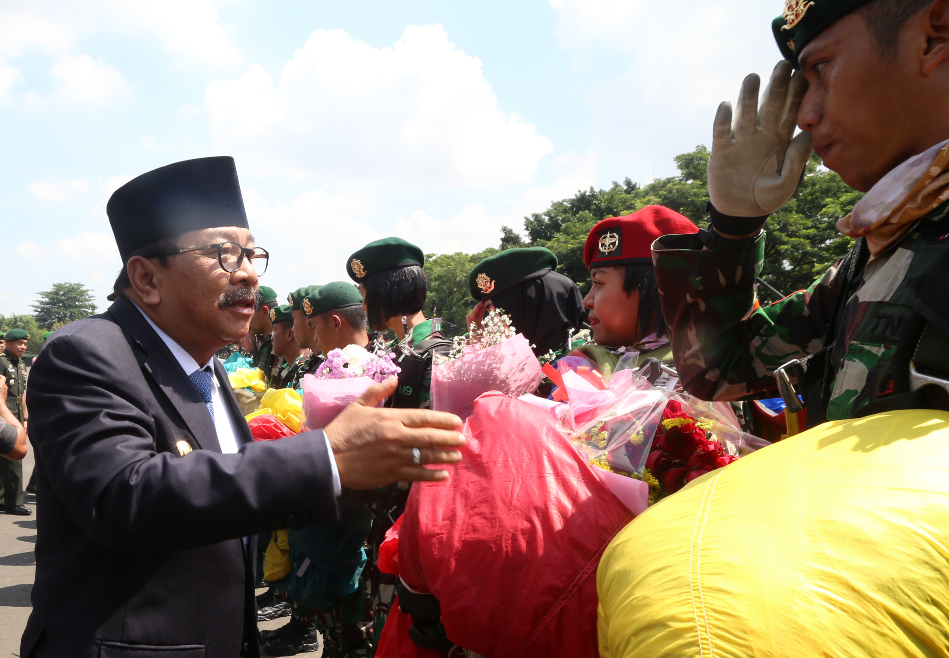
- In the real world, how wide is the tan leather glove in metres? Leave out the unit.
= 0.130
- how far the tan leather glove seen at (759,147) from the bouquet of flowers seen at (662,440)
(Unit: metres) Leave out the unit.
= 0.418
